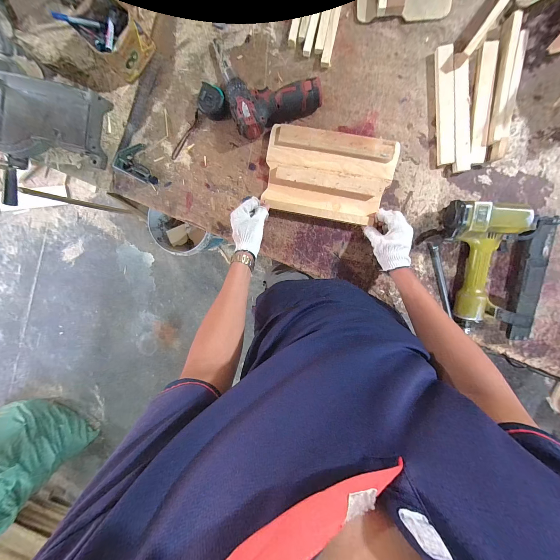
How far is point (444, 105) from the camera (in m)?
0.51
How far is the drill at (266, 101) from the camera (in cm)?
53.0
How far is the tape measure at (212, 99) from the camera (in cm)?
56.3
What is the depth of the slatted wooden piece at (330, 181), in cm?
55.1
